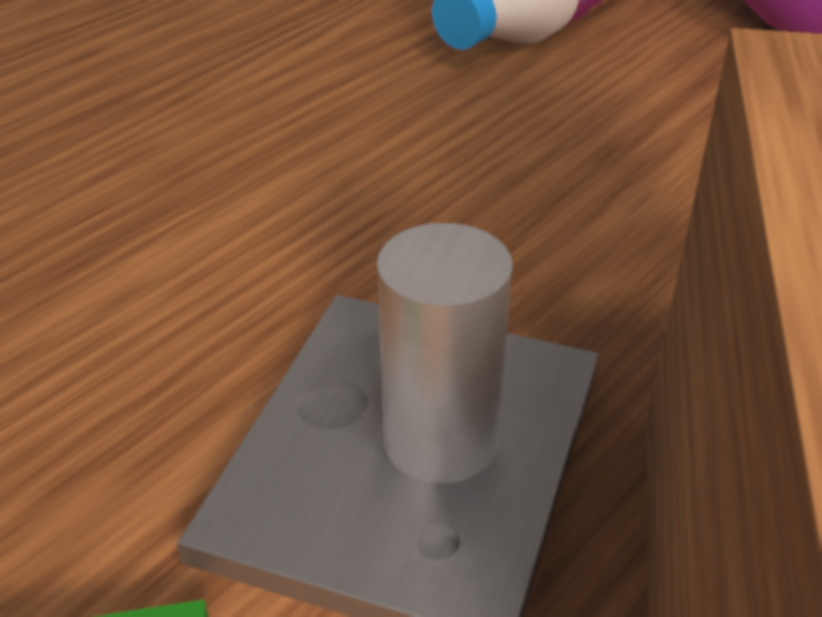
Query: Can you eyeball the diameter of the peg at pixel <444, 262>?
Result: 35 millimetres
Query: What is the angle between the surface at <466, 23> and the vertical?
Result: 0 deg
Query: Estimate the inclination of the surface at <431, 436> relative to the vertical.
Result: 0 deg
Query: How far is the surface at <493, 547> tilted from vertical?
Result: 90 deg
